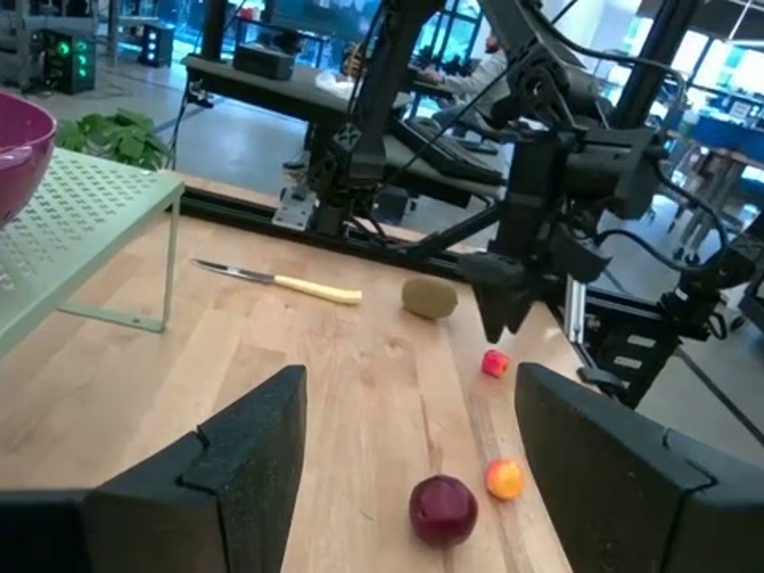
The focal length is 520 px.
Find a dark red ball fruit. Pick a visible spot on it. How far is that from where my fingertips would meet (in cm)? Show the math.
Where the fingertips would meet: pixel (408, 381), depth ≈ 11.0 cm
Dark red ball fruit: pixel (443, 502), depth ≈ 35.4 cm
Forward = object depth - fingertip depth = 35.4 - 11.0 = 24.4 cm
Right of the fingertips ≈ 4.7 cm
Down from the fingertips ≈ 12.6 cm
Total distance = √(forward² + right² + down²) = √(24.4² + 4.7² + 12.6²) = 27.9 cm
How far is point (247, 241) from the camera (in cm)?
73.8
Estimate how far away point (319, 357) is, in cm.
53.3
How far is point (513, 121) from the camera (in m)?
0.520
